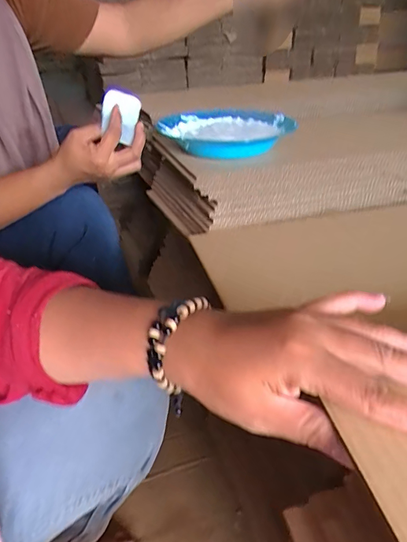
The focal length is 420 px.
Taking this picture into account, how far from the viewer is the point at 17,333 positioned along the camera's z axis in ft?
0.986

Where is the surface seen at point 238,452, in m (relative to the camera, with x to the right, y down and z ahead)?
(0.060, 0.310, 0.717)

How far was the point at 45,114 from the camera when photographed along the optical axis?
0.689 meters

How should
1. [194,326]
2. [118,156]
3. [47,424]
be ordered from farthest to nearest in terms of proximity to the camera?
[118,156], [47,424], [194,326]

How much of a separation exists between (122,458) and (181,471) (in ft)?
1.312

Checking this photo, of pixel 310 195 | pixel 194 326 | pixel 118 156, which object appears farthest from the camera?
pixel 310 195

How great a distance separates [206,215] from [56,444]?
335mm

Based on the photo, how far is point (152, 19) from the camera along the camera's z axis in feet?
2.366

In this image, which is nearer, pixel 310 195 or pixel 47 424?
pixel 47 424

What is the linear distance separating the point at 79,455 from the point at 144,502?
386mm

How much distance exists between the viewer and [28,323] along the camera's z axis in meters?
0.296

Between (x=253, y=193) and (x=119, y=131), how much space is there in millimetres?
194

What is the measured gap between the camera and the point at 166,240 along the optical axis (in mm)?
805

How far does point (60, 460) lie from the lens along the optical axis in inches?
13.35

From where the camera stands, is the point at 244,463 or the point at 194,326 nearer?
the point at 194,326

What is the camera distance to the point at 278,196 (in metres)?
0.577

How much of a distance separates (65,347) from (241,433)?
51.8cm

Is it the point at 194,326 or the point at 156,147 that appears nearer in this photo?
the point at 194,326

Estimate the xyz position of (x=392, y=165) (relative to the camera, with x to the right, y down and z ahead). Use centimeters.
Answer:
(29.2, -16.3, 64.8)

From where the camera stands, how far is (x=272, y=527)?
2.028ft

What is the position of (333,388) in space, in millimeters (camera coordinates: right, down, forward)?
(67, 61, 215)

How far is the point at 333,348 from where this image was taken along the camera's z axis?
8.94 inches

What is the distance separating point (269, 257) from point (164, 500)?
1.390 feet
